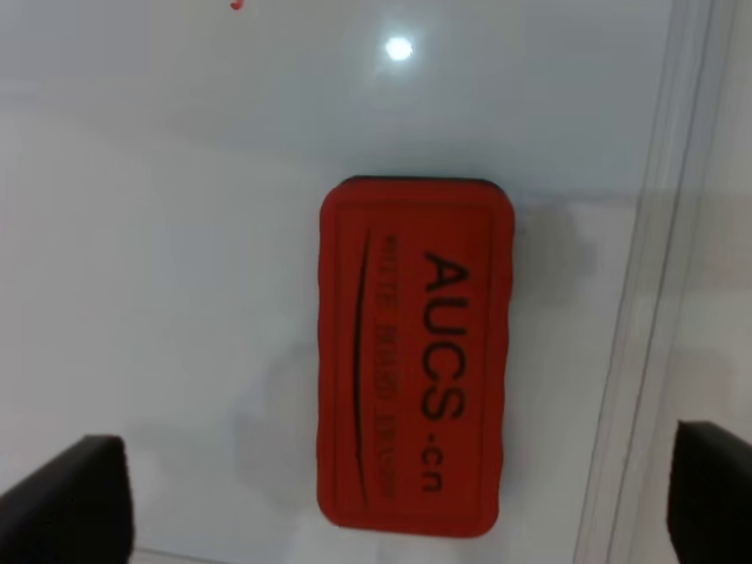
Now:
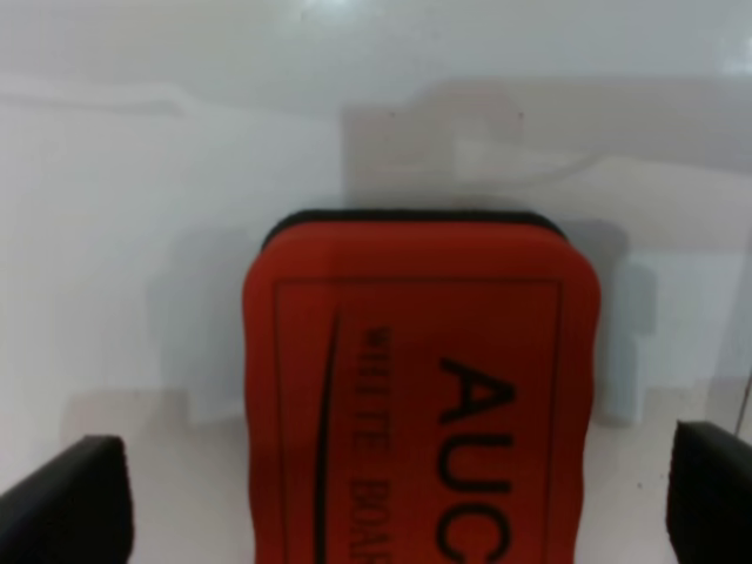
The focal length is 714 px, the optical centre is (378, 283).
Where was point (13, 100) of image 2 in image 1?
[185, 95]
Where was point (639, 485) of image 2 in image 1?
[556, 347]
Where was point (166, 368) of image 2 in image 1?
[260, 260]
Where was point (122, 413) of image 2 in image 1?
[233, 288]
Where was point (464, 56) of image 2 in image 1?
[440, 71]
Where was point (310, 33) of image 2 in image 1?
[352, 58]
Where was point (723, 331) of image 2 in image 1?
[604, 243]
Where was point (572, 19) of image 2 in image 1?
[502, 50]
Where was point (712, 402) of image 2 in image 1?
[601, 290]
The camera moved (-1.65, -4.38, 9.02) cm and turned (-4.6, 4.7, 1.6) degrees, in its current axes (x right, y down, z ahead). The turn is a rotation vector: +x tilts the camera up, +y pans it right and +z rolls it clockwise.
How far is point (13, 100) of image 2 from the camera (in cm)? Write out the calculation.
In image 1: (185, 95)
Lens distortion: small
Without the rotation = (185, 95) rotated by (4.6, -4.7, -1.6) degrees = (108, 33)
Shift in x = 108 - 13 = 95 px
Pixels from centre = 108 - 378 = -270 px
Depth = (focal length · move right - pixels from centre · move ahead) / shift = (714 · (-1.65) - (-270) · 9.02) / 95 = (-1178.1 - (-2435.4)) / 95 = 1257.3 / 95 = 13.2 cm
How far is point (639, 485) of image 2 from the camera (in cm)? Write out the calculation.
In image 1: (556, 347)
Lens distortion: small
Without the rotation = (556, 347) rotated by (4.6, -4.7, -1.6) degrees = (495, 285)
Shift in y = 285 - 485 = -200 px
Pixels from centre = 285 - 283 = 2 px
Depth = (focal length · move down - pixels from centre · move ahead) / shift = (714 · (-4.38) - 2 · 9.02) / (-200) = (-3127.32 - 18.04) / (-200) = -3145.36 / (-200) = 15.7 cm
